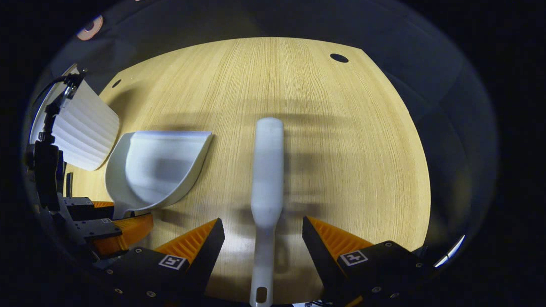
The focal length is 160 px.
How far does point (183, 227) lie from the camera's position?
16.5 cm

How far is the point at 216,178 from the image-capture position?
19.5 cm

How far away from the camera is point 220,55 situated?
0.313m

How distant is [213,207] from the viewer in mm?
179

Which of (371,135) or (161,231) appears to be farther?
(371,135)

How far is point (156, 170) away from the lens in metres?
0.193

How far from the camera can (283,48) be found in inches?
12.72

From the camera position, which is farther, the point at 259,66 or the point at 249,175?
the point at 259,66

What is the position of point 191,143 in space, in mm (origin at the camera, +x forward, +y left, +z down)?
(211, 119, -17)

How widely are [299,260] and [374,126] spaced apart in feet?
0.838

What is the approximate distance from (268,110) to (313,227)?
0.192m

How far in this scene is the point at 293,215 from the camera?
17.7 cm

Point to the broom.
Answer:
(266,181)

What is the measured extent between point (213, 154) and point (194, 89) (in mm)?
168

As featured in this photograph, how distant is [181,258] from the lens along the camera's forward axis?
2.43 inches

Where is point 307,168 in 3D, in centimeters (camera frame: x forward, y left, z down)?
(20.1, -4.5, 2.2)

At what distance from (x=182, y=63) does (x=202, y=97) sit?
0.662ft

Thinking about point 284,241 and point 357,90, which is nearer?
point 284,241
